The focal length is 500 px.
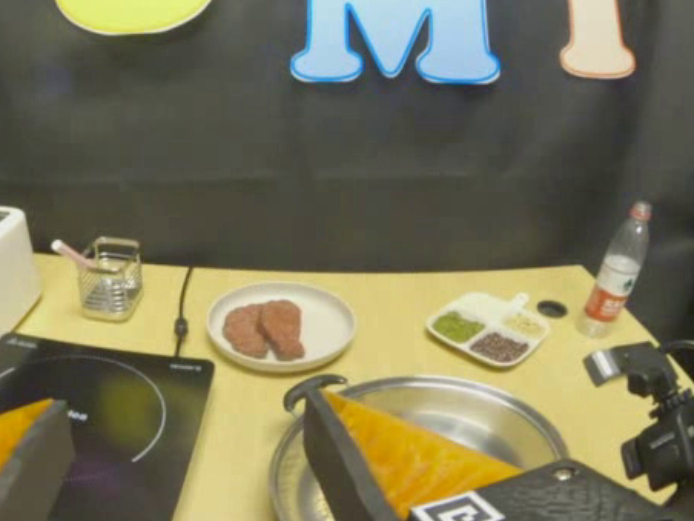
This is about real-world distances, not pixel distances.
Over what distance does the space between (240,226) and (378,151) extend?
30.2 centimetres

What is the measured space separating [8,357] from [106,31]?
0.640m

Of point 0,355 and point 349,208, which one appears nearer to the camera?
point 0,355

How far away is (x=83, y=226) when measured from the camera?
2.813ft

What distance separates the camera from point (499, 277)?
3.110 feet

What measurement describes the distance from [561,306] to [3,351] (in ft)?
2.955

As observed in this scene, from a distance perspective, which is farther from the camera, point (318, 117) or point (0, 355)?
point (318, 117)

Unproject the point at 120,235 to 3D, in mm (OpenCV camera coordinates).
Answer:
(-435, -46, 878)

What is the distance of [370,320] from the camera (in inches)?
31.15

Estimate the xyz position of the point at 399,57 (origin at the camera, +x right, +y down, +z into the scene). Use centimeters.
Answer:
(11.2, -39.2, 80.0)

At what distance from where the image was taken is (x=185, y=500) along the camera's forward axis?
433mm

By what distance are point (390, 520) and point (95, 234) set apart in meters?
0.926

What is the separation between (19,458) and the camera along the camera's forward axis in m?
0.104

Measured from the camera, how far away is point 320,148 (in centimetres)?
85.6

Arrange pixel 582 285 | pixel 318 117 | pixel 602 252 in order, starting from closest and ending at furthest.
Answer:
pixel 318 117 < pixel 582 285 < pixel 602 252

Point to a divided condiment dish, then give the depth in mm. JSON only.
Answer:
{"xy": [489, 328], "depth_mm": 762}

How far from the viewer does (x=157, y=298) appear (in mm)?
792

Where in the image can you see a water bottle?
(616, 271)

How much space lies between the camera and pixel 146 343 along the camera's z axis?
67.2 centimetres
